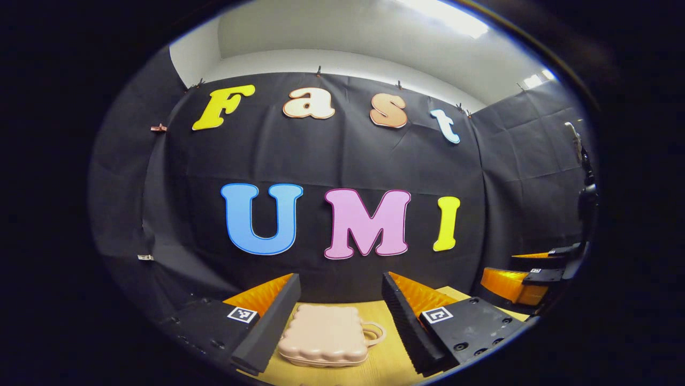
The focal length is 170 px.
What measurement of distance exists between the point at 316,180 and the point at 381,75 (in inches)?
38.61

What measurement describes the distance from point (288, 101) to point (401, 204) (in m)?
0.710

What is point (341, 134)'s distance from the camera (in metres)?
0.641

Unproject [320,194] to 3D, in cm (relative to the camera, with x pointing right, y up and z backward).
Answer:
(-7.6, 0.6, -59.5)

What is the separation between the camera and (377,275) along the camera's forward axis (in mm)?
594

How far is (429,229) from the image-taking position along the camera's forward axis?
632 millimetres

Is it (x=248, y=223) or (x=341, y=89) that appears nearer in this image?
(x=248, y=223)

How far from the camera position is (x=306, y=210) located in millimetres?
578

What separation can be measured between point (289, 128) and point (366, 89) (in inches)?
18.32

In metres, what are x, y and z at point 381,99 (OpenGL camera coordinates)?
(0.194, 0.541, -0.710)

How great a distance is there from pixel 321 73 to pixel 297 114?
422 millimetres

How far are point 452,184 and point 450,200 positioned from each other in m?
0.086

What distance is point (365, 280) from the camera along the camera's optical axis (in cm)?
59.0

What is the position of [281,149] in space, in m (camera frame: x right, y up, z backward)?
(-0.230, 0.198, -0.599)

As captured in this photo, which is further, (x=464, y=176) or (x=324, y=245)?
(x=464, y=176)

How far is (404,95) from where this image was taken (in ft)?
2.443

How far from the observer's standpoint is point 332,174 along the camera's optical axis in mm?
608

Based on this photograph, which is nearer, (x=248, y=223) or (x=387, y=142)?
(x=248, y=223)

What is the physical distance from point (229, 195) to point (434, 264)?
35.32 inches

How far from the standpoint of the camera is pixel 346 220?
23.19 inches

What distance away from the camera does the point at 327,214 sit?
0.589 meters
